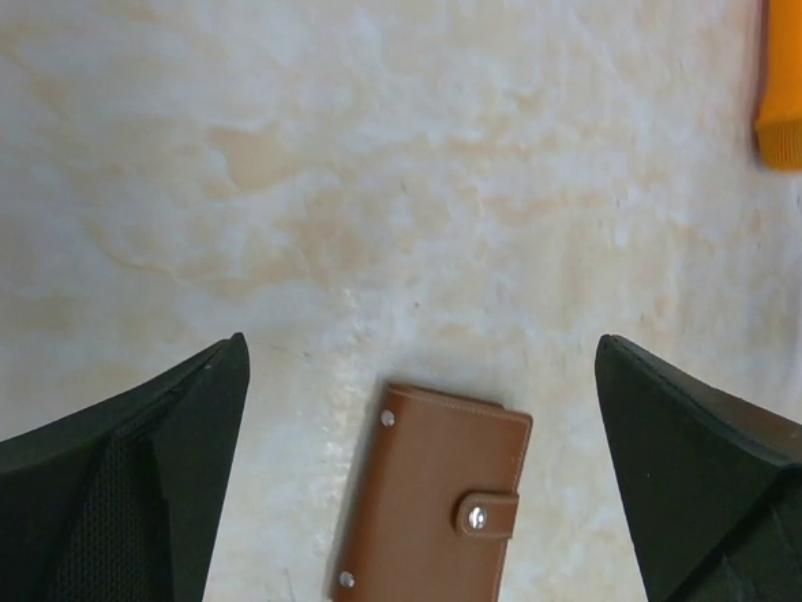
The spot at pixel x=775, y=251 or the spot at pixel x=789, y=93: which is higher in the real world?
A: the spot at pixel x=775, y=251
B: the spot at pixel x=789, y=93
B
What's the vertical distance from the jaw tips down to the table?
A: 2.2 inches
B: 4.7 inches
B
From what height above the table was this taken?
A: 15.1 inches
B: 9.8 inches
B
